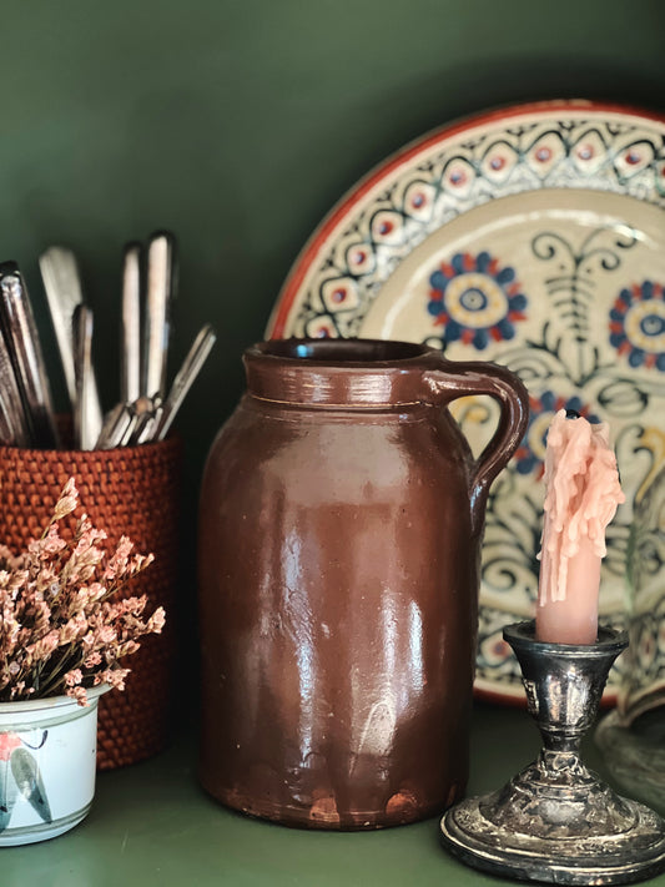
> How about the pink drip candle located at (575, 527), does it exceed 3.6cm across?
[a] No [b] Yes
[a] No
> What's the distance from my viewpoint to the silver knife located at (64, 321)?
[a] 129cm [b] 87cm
[b] 87cm
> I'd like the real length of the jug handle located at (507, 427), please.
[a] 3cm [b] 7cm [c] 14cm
[b] 7cm
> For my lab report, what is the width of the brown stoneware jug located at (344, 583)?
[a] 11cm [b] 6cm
[a] 11cm
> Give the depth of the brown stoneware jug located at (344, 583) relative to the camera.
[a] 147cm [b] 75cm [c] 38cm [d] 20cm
[b] 75cm
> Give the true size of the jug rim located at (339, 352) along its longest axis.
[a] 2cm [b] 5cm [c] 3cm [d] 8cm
[d] 8cm
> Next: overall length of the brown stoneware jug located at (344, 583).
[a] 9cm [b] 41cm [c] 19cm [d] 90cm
[c] 19cm
